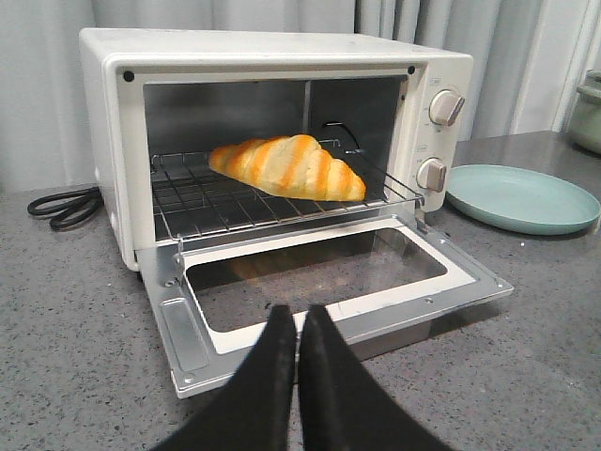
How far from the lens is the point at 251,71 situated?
371 mm

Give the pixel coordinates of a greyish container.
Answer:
(590, 109)

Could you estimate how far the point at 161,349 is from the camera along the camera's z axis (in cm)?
35.7

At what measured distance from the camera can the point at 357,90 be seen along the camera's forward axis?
561mm

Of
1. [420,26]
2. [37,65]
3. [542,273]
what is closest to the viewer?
[542,273]

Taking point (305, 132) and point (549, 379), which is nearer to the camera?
point (549, 379)

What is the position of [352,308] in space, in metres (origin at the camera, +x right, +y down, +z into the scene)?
(0.040, 0.079, 0.361)

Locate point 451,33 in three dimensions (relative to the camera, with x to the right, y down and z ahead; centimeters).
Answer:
(26.8, -31.0, 83.4)

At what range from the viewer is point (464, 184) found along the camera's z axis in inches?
26.54

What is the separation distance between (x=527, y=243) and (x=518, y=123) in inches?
21.99

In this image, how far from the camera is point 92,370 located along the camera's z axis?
0.336 metres

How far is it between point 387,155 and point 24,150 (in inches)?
17.96

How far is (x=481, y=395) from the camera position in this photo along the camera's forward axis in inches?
13.21

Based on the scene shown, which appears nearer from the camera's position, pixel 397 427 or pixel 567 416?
pixel 397 427

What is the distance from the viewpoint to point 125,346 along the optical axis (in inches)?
14.11

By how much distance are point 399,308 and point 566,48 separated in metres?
0.874

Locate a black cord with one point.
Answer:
[63,207]

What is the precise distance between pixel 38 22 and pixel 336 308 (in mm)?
481

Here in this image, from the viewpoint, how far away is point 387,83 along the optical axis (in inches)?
19.76
